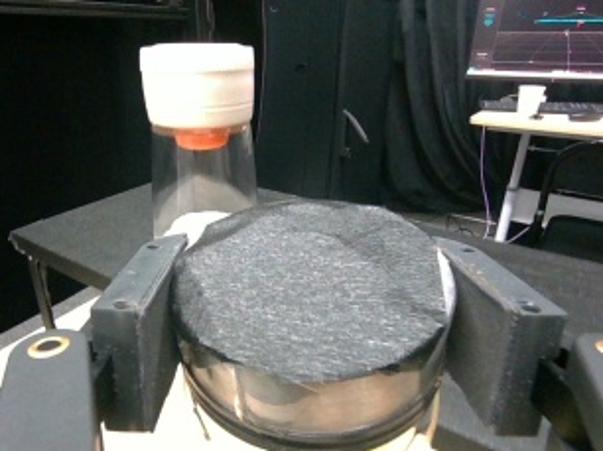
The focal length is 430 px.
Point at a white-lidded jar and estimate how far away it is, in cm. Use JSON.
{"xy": [196, 73], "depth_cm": 19.5}
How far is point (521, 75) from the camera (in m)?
1.609
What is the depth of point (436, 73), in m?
2.005
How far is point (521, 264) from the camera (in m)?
0.291
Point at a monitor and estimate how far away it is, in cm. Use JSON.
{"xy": [554, 40], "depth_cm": 153.8}
